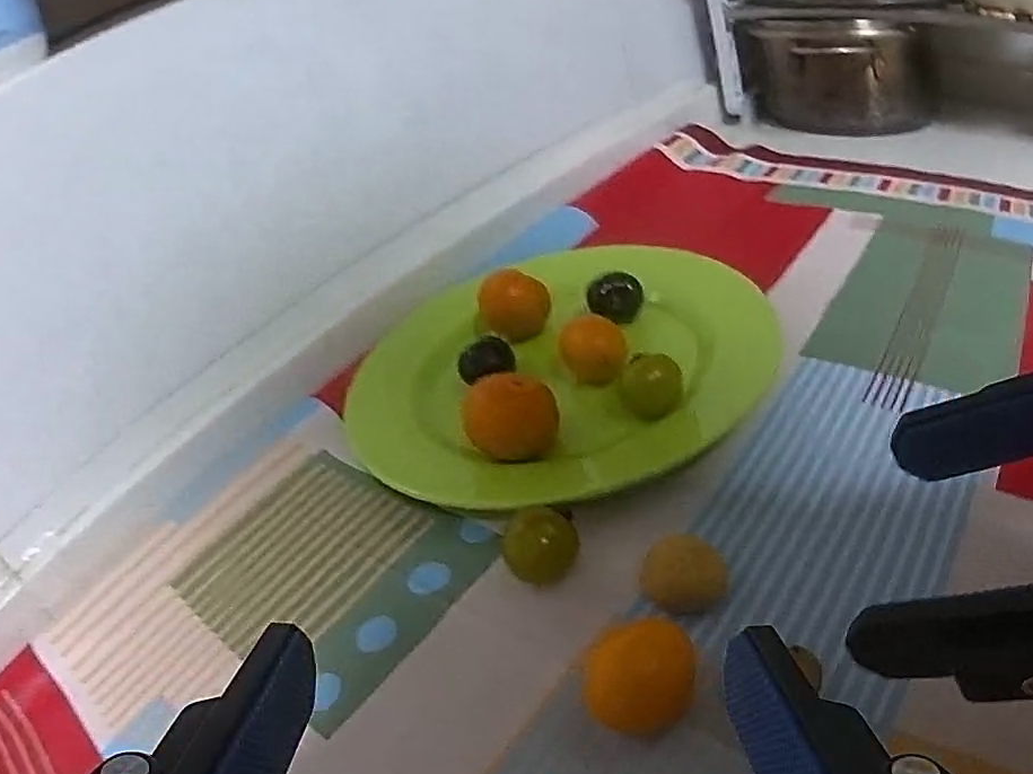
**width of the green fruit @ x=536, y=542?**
2.7 centimeters

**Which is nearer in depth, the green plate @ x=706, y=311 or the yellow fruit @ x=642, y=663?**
the yellow fruit

